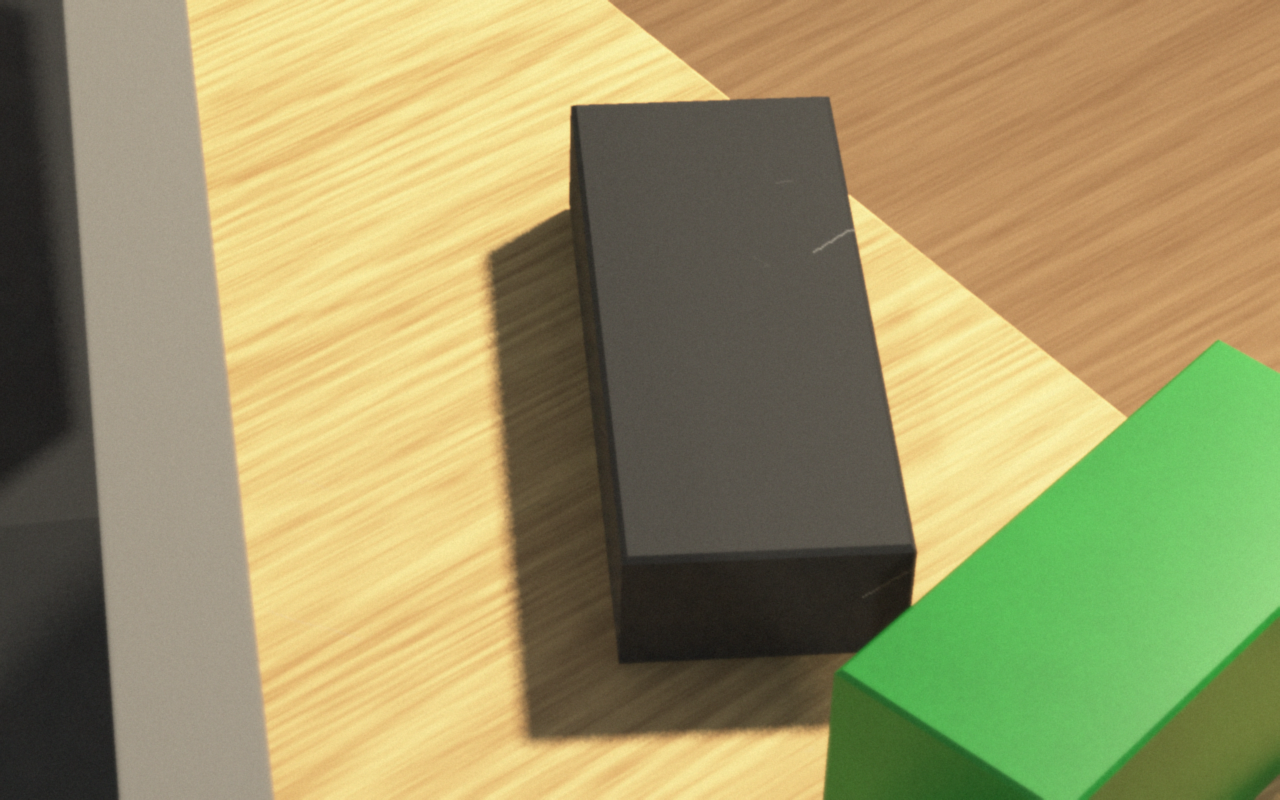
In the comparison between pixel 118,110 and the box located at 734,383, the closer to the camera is pixel 118,110.
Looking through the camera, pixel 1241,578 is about 44.7 cm away.
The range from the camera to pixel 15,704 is 47.4 cm.
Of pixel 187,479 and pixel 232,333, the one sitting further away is pixel 232,333.
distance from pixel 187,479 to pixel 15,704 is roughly 14.4 cm
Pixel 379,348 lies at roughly 52.9 cm from the camera.
